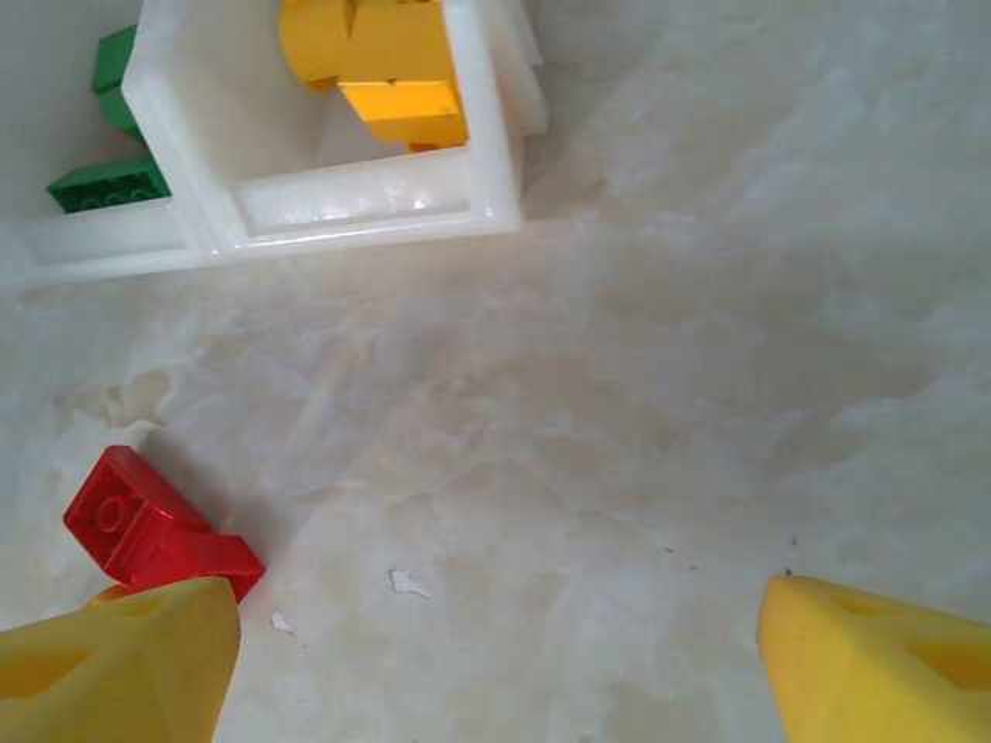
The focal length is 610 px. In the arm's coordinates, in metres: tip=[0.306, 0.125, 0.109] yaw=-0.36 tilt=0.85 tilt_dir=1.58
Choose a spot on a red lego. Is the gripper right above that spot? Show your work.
Red lego: at (146, 528)
Where the gripper would land: (622, 595)
Gap right in the picture ≈ -0.172 m
Gap up in the picture ≈ 0.022 m
Picture right, in the arm's axes = (cos(yaw), sin(yaw)) = (cos(-0.36), sin(-0.36)) = (0.936, -0.352)
Picture up, in the arm's axes = (-sin(yaw), cos(yaw)) = (0.352, 0.936)
Move = gap right × picture right + gap up × picture up = -0.172 × (0.936, -0.352) + 0.022 × (0.352, 0.936) = (-0.153, 0.081) m
Target = tip + move = (0.306, 0.125) + (-0.153, 0.081) = (0.153, 0.206) m
Distance to move = √((-0.153)² + 0.081²) = 0.173 m
Lined up (within 0.02 m)? 0.173 ≥ 0.02, so no
